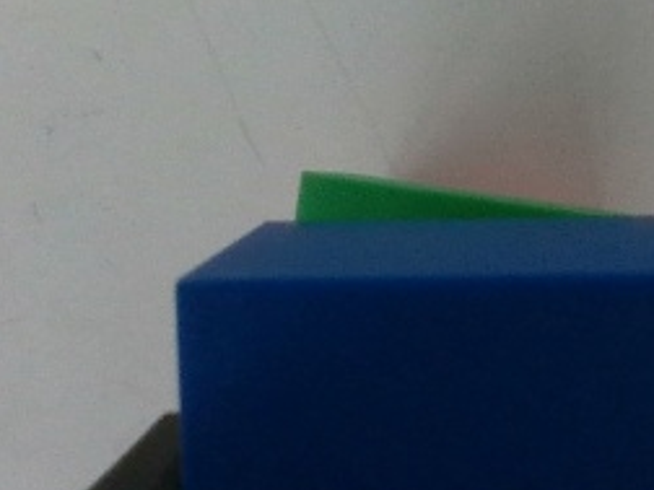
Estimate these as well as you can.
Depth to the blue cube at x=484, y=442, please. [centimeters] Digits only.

10.4

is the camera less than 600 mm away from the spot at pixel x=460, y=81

yes

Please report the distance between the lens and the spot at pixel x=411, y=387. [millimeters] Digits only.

104

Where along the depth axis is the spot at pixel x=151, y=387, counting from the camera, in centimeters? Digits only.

25.7

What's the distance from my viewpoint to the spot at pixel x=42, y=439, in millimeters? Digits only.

259

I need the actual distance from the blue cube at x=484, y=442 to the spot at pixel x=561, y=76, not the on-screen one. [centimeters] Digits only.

16.1

